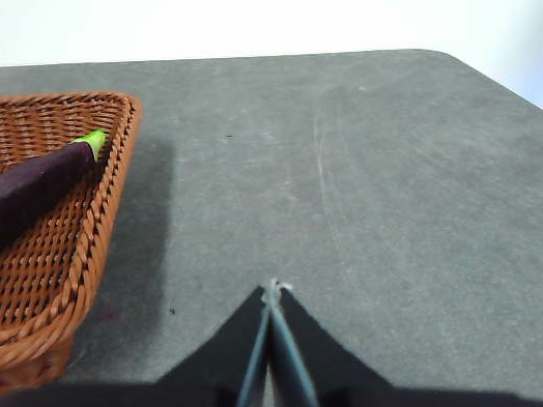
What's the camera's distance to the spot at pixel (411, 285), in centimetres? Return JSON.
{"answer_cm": 30.5}
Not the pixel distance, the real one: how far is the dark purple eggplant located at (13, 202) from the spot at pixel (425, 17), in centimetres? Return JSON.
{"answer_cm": 65.6}
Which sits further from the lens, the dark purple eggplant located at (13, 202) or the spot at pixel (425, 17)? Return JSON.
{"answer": "spot at pixel (425, 17)"}
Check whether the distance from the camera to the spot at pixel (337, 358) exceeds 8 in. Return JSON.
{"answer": false}
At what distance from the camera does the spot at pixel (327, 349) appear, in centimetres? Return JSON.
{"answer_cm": 9.1}
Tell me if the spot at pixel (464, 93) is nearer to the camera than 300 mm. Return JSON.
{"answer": false}
